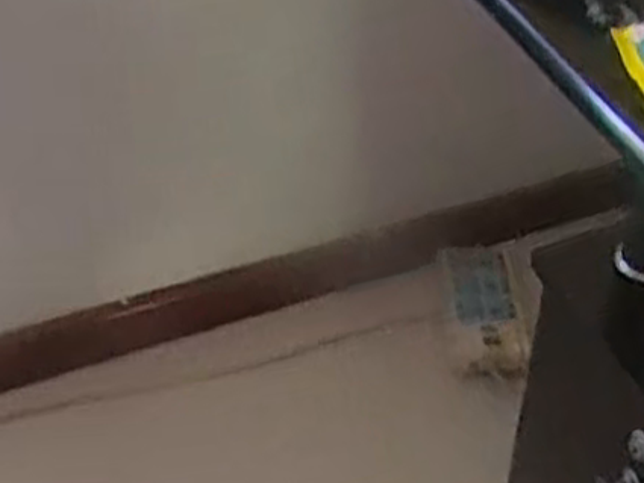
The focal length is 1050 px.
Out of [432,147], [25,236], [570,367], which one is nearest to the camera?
[570,367]

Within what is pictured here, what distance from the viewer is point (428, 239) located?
4.192 feet

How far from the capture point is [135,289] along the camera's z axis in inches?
48.12

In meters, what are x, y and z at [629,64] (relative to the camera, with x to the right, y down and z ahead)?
(0.131, -0.075, 0.441)

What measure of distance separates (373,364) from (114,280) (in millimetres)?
312

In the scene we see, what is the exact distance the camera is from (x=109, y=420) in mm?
1219

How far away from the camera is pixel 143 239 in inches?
46.83

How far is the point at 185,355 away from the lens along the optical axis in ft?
4.049

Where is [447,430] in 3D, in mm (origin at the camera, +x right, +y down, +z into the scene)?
(146, 218, 1213)

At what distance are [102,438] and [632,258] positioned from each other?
74.4 cm

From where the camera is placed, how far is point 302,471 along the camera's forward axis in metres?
1.241

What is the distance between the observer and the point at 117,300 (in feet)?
4.018

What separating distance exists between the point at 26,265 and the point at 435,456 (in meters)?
0.512

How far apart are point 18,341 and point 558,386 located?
2.325ft

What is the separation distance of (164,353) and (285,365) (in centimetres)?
14.3

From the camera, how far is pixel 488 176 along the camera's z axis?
1383mm

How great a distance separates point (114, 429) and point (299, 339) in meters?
0.235

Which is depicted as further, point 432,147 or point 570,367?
point 432,147

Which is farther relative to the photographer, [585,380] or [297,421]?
[297,421]

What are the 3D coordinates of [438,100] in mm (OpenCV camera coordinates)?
(136, -164, 1218)

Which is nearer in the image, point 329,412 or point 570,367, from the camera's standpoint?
point 570,367

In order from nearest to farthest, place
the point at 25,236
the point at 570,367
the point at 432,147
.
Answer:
the point at 570,367, the point at 25,236, the point at 432,147

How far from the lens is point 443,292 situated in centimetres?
121.6
